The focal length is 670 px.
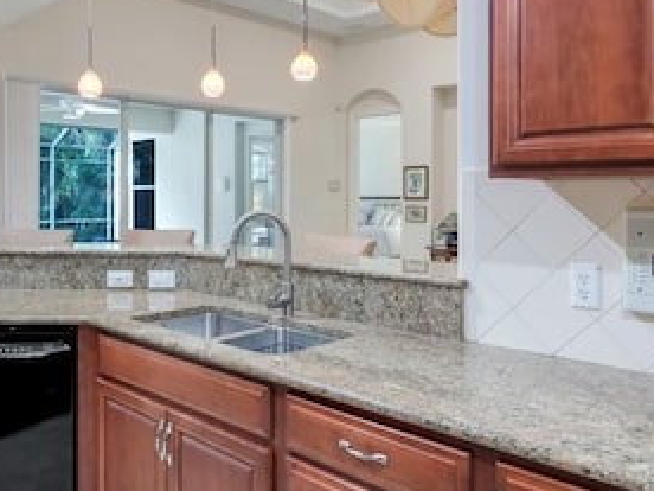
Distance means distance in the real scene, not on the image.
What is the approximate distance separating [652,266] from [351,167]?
247 inches

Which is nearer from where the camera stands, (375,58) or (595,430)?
(595,430)

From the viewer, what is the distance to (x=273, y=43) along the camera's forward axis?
22.9ft

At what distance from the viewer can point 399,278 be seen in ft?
6.83

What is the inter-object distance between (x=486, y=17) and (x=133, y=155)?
4.79 meters

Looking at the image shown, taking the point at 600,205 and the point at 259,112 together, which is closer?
the point at 600,205

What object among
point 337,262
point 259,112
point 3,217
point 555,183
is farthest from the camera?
point 259,112

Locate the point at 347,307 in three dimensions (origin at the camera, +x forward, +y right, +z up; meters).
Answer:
(2.24, 0.06, -0.20)

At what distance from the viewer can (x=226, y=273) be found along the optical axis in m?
2.71

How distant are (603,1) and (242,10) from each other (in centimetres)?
557

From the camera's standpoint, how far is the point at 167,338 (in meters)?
1.96

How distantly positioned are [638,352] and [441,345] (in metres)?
0.48

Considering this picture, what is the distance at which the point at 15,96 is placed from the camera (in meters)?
5.13

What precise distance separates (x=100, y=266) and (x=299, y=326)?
44.7 inches

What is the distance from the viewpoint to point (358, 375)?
159cm

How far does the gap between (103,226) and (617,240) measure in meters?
4.91

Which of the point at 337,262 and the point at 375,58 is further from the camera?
the point at 375,58

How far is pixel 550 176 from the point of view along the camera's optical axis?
5.01ft

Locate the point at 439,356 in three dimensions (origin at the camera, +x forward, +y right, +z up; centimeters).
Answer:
(178, 28, -28)

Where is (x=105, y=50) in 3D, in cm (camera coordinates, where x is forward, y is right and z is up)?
(543, -189, 165)

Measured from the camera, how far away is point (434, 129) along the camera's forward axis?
6989 mm

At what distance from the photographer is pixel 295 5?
20.7ft

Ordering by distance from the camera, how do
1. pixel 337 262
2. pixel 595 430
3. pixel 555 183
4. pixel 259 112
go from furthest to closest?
pixel 259 112, pixel 337 262, pixel 555 183, pixel 595 430
